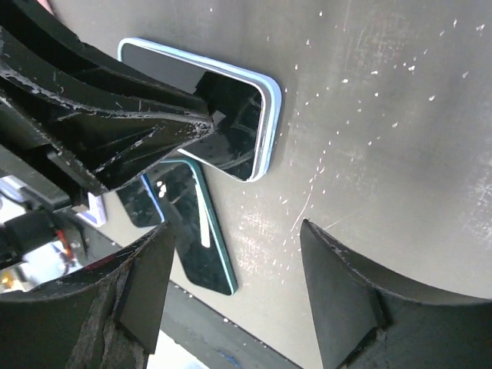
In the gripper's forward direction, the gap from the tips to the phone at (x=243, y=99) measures 8.7 centimetres.
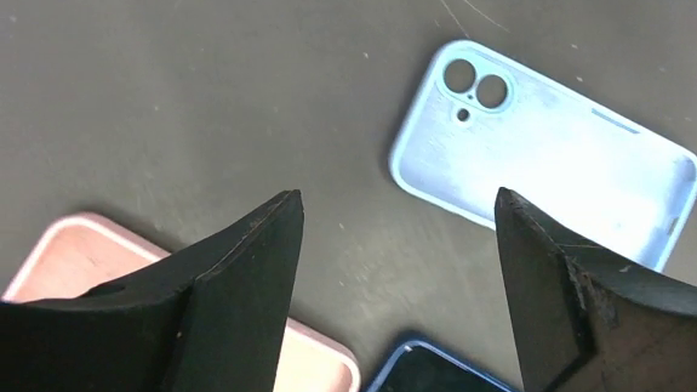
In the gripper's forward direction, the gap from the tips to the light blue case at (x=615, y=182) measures 6.0 centimetres.
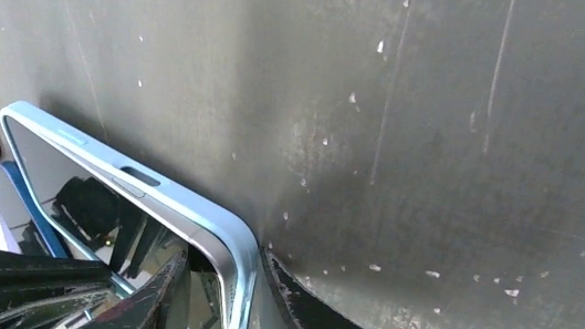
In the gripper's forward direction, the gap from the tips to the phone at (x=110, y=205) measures 3.6 centimetres.
